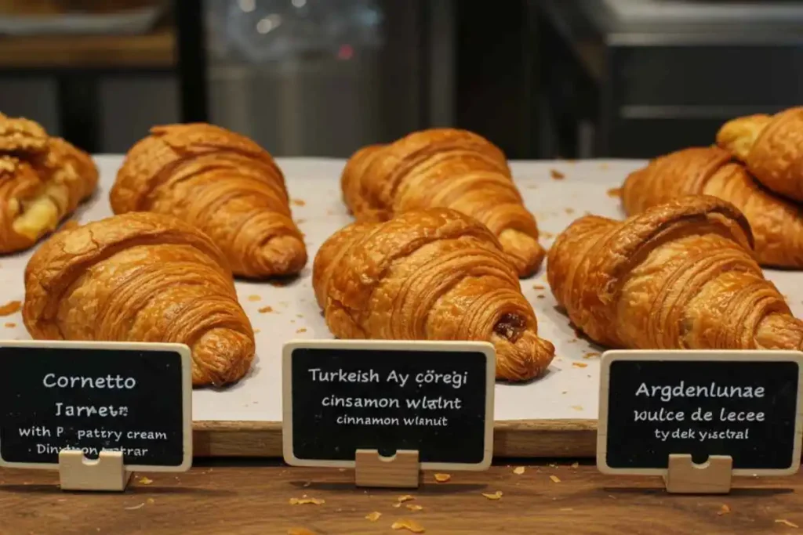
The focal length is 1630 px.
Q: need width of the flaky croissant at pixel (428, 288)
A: 2.8in
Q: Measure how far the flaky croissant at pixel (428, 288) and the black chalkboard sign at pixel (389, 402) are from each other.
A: 4.6in
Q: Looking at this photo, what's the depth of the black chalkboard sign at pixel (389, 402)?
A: 29.0in
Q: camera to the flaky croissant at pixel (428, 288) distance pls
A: 33.1in
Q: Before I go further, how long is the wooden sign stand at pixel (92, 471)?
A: 1.3in
